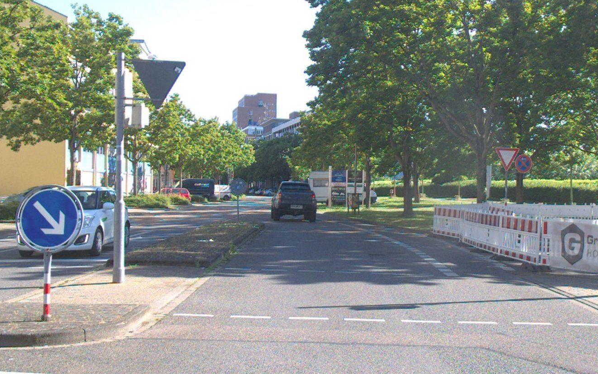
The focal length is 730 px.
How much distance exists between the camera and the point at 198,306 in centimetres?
949

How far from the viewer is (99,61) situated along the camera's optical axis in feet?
133

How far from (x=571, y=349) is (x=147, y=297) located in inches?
221

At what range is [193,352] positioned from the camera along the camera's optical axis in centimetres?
671

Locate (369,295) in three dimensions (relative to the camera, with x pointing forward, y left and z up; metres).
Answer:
(10.62, -1.02, -1.49)

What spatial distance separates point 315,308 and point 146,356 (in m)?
3.32

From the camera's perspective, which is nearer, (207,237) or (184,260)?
(184,260)

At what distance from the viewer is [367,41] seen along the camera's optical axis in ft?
92.3

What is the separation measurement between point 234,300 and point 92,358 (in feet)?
12.5

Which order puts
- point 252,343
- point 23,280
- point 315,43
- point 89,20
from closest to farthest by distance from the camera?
point 252,343 → point 23,280 → point 315,43 → point 89,20

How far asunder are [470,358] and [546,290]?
5.44m

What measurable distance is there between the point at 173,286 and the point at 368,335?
4370 mm

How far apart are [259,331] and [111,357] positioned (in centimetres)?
171

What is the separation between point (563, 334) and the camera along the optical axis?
7.97 m

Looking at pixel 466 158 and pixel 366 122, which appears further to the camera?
pixel 466 158

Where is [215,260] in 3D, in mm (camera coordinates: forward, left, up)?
(14330, 1604, -1363)

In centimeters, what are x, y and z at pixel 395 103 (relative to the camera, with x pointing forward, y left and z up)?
(3677, -488, 404)

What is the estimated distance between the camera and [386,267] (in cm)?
1454

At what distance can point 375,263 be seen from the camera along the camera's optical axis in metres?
15.4

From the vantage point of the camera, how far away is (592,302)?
10248 mm

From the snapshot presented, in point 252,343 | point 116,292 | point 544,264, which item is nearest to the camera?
point 252,343

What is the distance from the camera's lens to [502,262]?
1574 cm

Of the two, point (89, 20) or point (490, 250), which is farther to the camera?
point (89, 20)
